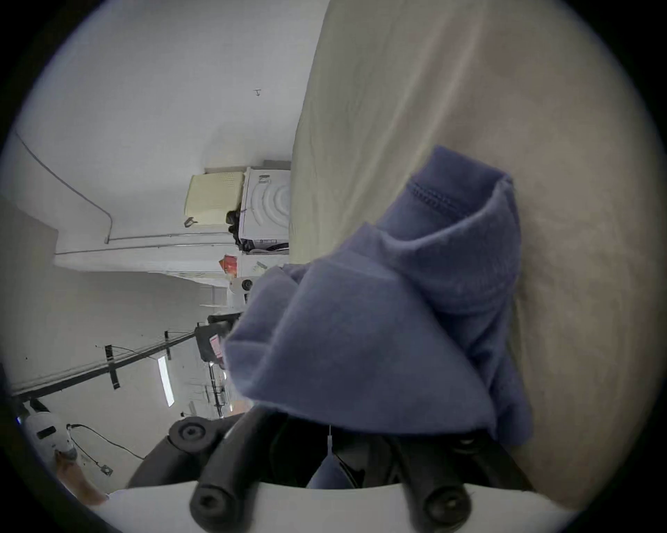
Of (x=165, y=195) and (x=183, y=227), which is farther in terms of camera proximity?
(x=183, y=227)

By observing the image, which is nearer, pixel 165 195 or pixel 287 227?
pixel 287 227

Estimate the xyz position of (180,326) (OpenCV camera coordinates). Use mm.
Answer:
(-3607, 1412, 3611)

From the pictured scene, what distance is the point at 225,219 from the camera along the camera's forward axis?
1377mm

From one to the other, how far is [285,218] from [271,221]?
0.315 feet

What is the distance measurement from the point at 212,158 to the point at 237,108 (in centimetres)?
54.5

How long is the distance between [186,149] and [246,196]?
65.6 centimetres

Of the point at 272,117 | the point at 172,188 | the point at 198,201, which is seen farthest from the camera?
the point at 172,188

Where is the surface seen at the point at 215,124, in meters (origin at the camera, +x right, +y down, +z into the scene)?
(-0.745, -0.898, 0.883)

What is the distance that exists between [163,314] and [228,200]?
426.8 centimetres

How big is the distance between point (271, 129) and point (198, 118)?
49.4 centimetres

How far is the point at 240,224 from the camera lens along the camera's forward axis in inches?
45.75

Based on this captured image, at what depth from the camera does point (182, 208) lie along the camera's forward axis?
1752 mm

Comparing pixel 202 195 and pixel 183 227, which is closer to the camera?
pixel 202 195

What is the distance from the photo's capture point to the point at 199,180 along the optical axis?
1.232 metres

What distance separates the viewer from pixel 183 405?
2.778 meters

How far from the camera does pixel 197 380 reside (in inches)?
120.53

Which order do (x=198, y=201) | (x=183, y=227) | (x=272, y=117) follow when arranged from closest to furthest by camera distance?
(x=272, y=117), (x=198, y=201), (x=183, y=227)

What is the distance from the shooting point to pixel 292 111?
0.903 meters

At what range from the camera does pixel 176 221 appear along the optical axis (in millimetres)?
1778

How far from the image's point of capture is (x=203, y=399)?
3.005m

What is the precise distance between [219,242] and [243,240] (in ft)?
3.210

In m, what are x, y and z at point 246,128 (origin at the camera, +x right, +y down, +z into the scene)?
(-0.557, -0.888, 0.984)
